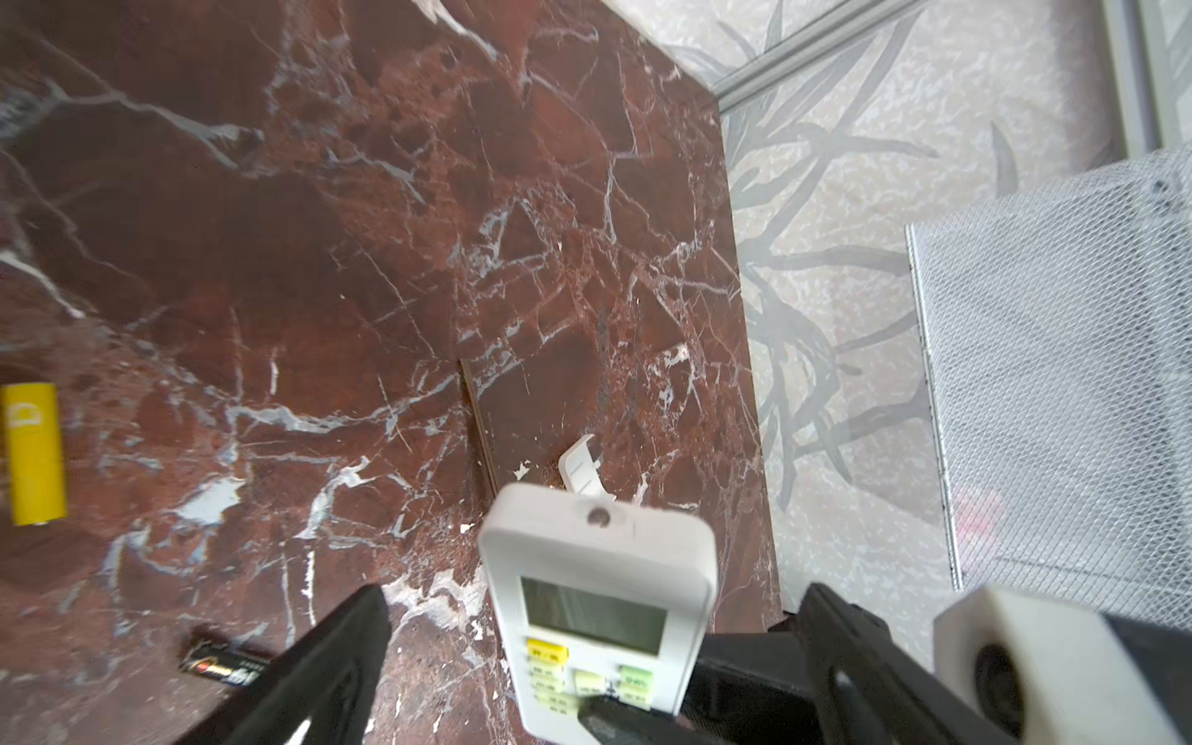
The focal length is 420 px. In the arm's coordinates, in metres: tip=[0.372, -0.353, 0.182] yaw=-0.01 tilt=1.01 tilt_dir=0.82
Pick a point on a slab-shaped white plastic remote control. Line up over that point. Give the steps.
Slab-shaped white plastic remote control: at (600, 560)
Where the gripper would land: (570, 607)
Gap right in the picture ≈ -0.003 m
Gap up in the picture ≈ 0.012 m
Picture right, in the arm's axes = (cos(yaw), sin(yaw)) = (cos(-0.01), sin(-0.01)) = (1.000, -0.010)
Picture up, in the arm's axes = (-sin(yaw), cos(yaw)) = (0.010, 1.000)
Move = gap right × picture right + gap up × picture up = -0.003 × (1.000, -0.010) + 0.012 × (0.010, 1.000) = (-0.003, 0.012) m
New position = tip + move = (0.372, -0.353) + (-0.003, 0.012) = (0.369, -0.341) m
Length of the move = √((-0.003)² + 0.012²) = 0.012 m
Lined up to begin with (within 0.02 m)? 0.012 < 0.02, so yes
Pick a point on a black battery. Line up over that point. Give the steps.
Black battery: at (222, 665)
Where the gripper would land: (570, 607)
Gap right in the picture ≈ -0.039 m
Gap up in the picture ≈ -0.041 m
Picture right, in the arm's axes = (cos(yaw), sin(yaw)) = (cos(-0.01), sin(-0.01)) = (1.000, -0.010)
Picture up, in the arm's axes = (-sin(yaw), cos(yaw)) = (0.010, 1.000)
Move = gap right × picture right + gap up × picture up = -0.039 × (1.000, -0.010) + (-0.041) × (0.010, 1.000) = (-0.039, -0.041) m
New position = tip + move = (0.372, -0.353) + (-0.039, -0.041) = (0.333, -0.394) m
Length of the move = √((-0.039)² + (-0.041)²) = 0.057 m
Lined up to begin with (within 0.02 m)? 0.057 ≥ 0.02, so no
